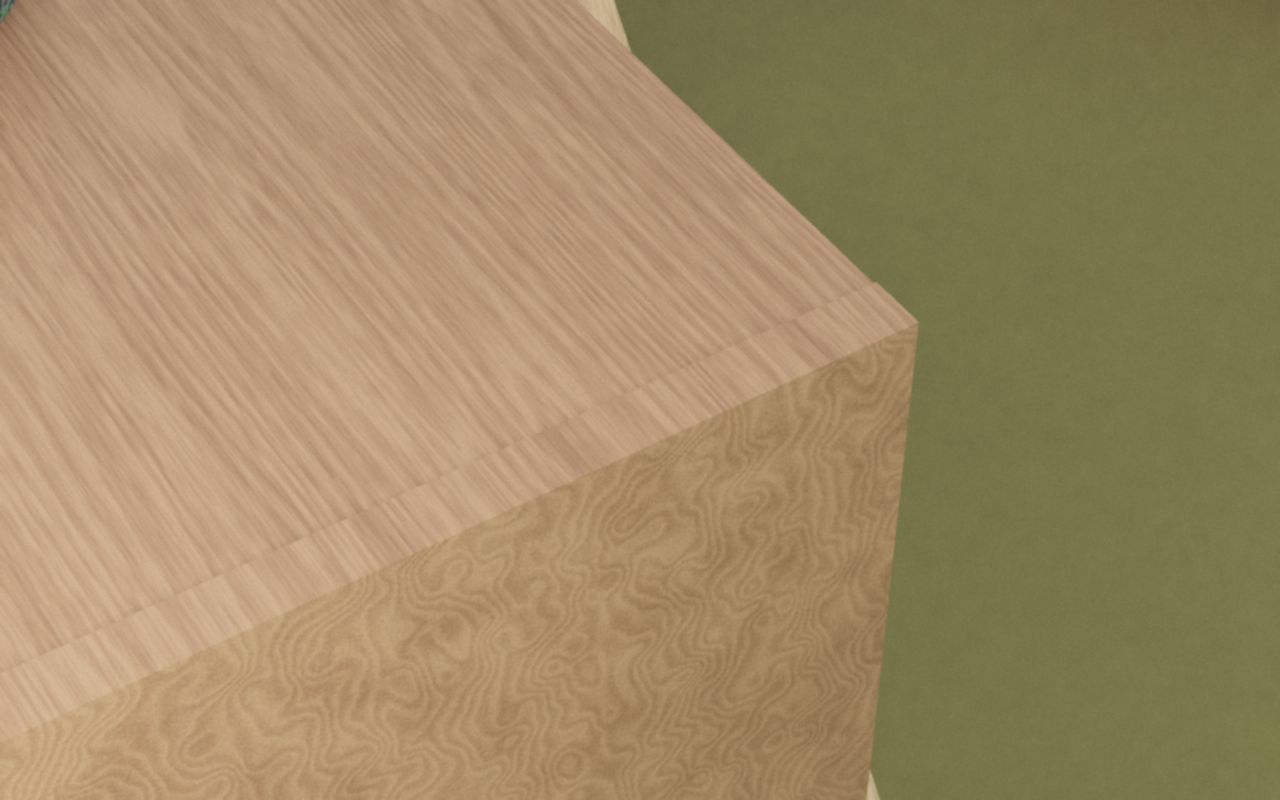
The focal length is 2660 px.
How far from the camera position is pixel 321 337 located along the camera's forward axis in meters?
0.65

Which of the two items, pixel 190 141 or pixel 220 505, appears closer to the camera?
pixel 220 505

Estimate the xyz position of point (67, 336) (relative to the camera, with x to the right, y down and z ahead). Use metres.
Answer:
(-0.140, -0.015, 0.647)

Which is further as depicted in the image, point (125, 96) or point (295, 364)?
point (125, 96)

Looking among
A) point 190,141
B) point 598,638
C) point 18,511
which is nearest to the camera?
point 18,511

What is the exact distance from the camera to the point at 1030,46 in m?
3.00

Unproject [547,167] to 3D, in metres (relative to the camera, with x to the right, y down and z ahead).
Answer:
(-0.024, -0.061, 0.694)

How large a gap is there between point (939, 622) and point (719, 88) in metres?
0.80

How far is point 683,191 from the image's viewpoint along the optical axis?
0.69 meters

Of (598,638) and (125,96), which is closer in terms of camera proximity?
(598,638)

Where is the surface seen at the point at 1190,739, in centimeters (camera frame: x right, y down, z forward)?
(47.7, 29.4, 230.1)

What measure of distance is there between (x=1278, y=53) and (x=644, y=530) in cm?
250.0

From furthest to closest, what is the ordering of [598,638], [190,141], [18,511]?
[190,141], [598,638], [18,511]

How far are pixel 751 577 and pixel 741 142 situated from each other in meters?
2.22

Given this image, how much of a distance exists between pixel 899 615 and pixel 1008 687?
0.402 ft

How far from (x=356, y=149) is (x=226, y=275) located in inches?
2.26

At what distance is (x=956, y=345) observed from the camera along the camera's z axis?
8.703 feet

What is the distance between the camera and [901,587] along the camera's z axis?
242.4cm

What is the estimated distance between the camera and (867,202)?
9.213 ft

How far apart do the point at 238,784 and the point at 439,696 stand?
53mm

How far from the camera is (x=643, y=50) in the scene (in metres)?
2.99

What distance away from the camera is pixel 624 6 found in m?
3.05

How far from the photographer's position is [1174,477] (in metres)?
2.52
